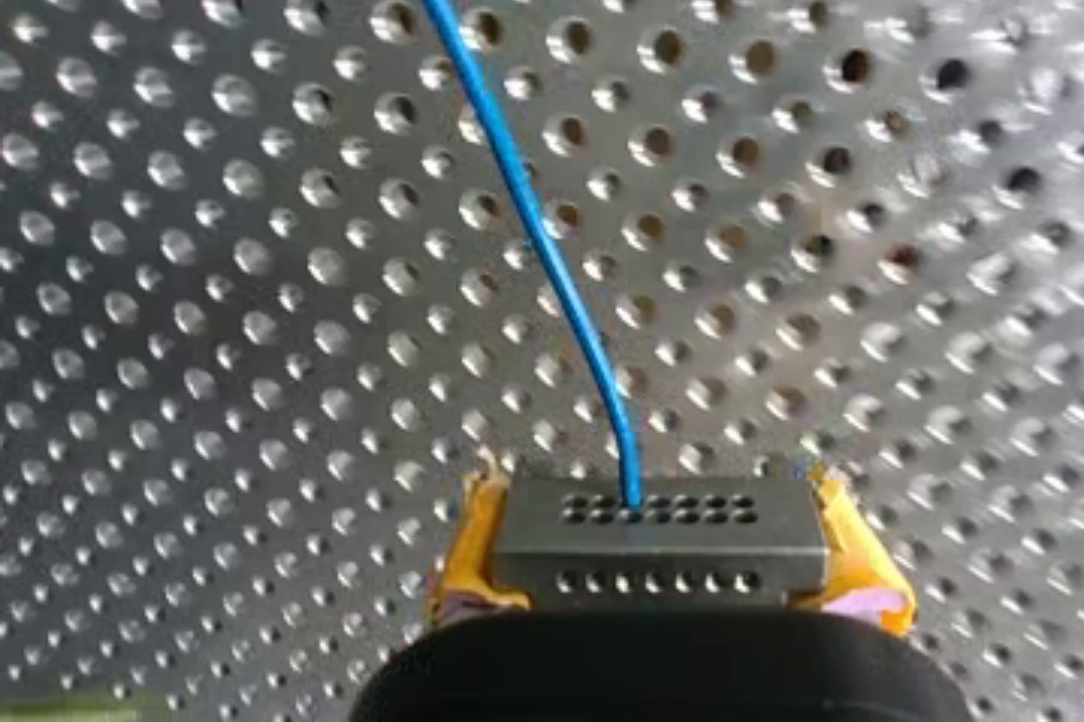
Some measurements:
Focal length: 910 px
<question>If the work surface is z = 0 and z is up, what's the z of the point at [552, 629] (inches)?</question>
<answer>5.7</answer>
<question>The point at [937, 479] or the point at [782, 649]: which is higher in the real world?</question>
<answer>point at [782, 649]</answer>
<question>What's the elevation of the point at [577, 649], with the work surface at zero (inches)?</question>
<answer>5.8</answer>
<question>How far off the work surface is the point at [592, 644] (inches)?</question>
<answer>5.7</answer>
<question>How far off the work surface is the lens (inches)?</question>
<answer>8.1</answer>
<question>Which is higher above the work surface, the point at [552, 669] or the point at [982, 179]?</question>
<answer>point at [552, 669]</answer>
